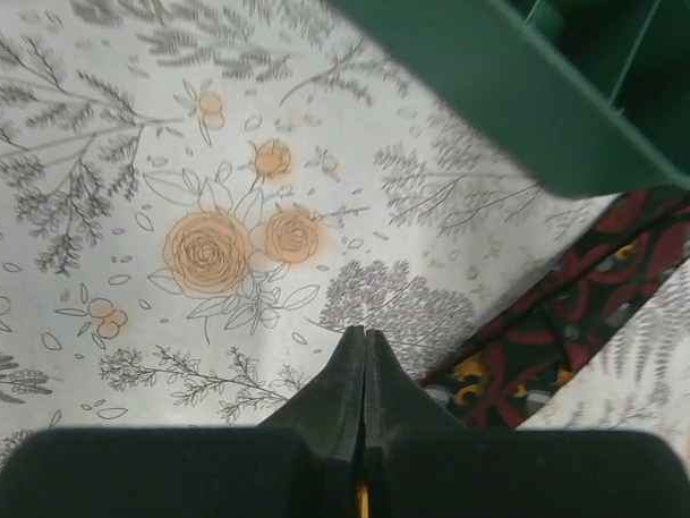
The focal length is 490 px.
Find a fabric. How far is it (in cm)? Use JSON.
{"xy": [534, 346], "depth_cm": 27.4}
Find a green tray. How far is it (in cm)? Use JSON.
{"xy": [641, 102], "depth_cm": 30.9}
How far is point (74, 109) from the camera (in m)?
0.210
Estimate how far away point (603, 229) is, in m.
0.312
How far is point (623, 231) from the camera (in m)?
0.319
